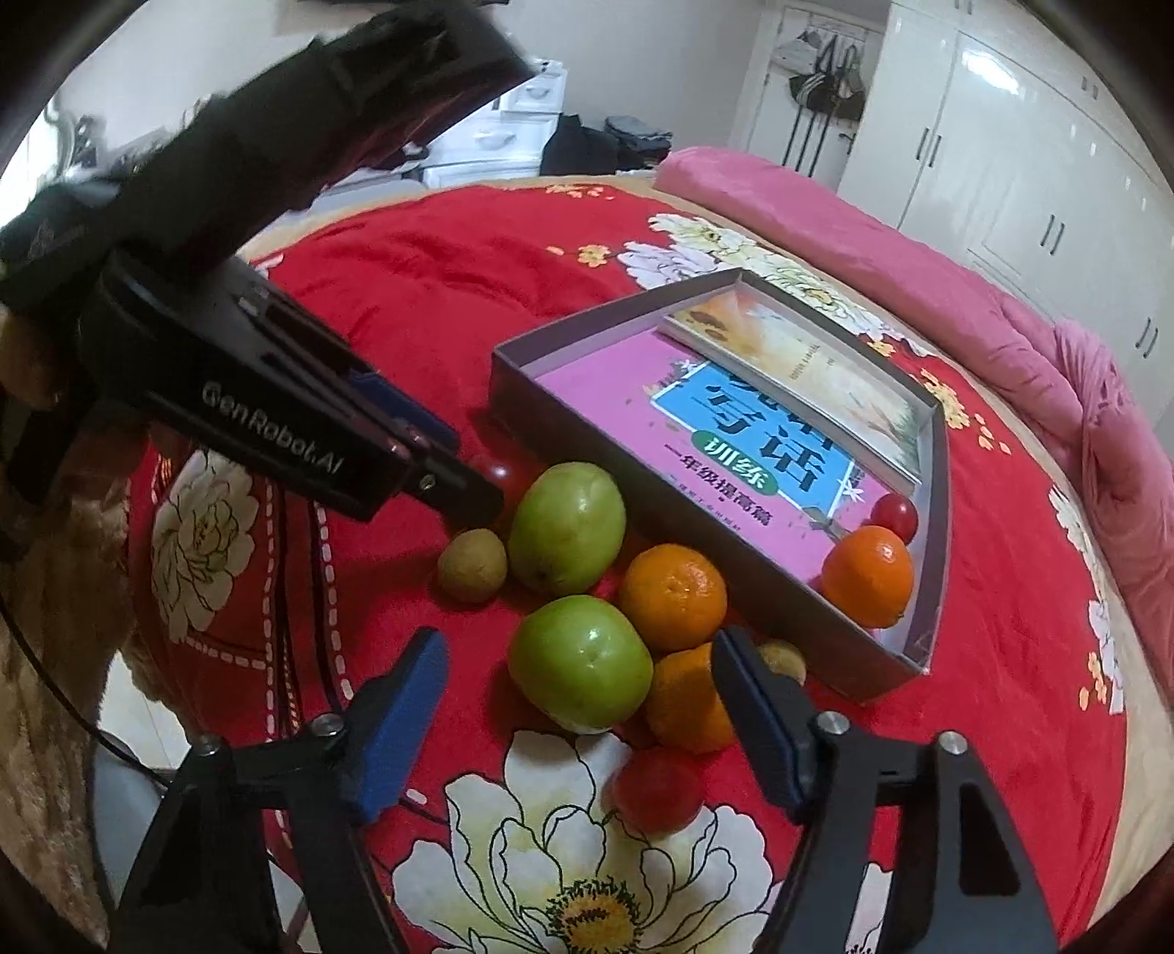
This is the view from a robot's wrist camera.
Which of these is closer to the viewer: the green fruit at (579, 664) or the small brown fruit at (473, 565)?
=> The green fruit
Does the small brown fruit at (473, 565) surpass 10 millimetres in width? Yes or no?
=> Yes
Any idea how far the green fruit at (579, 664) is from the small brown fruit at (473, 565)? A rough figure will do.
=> 6 centimetres
